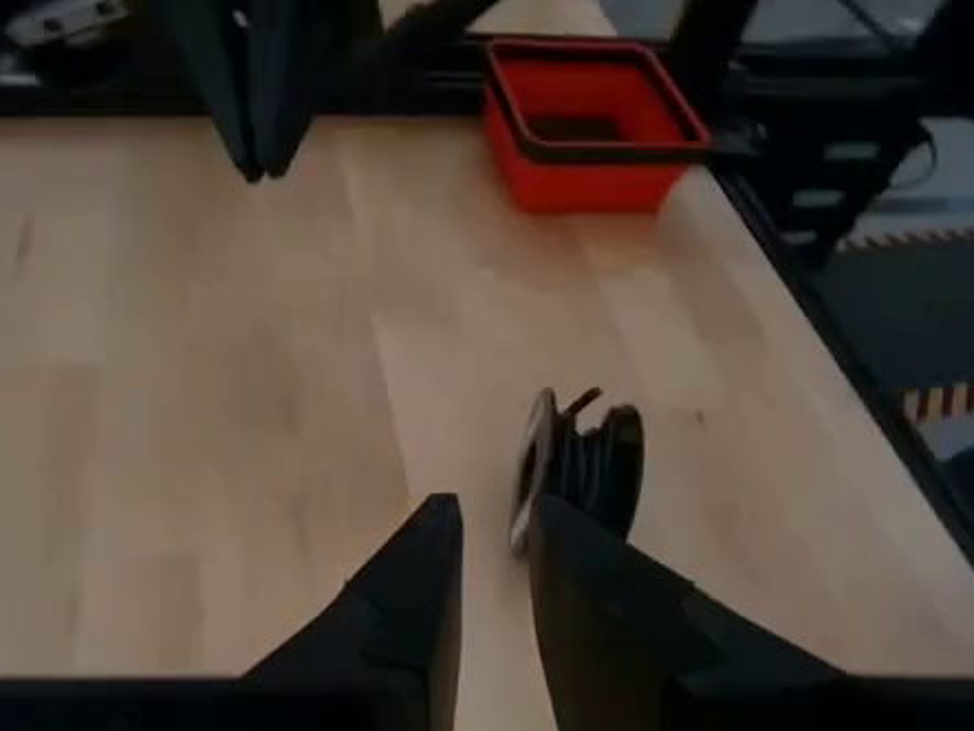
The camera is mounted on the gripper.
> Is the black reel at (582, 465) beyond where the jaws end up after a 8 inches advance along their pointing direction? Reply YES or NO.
NO.
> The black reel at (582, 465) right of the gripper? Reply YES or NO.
YES.
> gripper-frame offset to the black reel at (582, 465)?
Right by 1.7 inches; down by 2.1 inches; forward by 5.3 inches.
